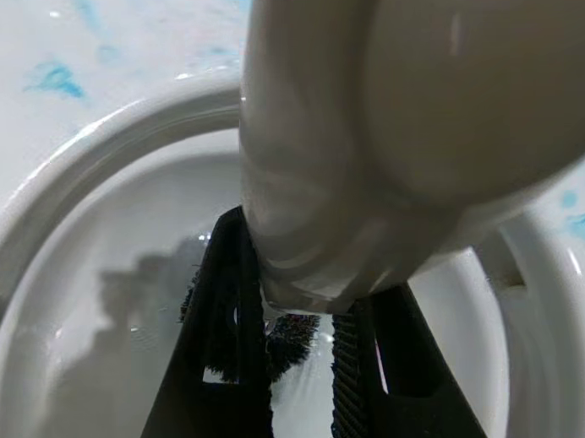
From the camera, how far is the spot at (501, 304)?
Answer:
Approx. 321 mm.
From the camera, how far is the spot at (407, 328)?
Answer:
Approx. 96 mm.
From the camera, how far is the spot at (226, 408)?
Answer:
Approx. 79 mm.
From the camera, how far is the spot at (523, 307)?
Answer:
Approx. 302 mm.
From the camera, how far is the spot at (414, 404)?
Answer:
Approx. 83 mm.
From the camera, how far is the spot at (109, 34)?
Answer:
Approx. 224 mm.
